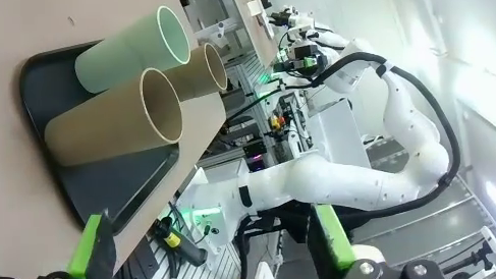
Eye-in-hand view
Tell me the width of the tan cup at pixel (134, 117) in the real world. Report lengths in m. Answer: 0.071 m
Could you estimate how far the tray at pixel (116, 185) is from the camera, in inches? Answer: 20.6 in
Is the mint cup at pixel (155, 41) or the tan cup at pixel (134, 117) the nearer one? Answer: The tan cup
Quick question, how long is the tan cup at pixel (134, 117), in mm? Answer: 166 mm
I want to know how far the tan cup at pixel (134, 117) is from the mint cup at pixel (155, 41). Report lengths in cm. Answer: 13.4 cm
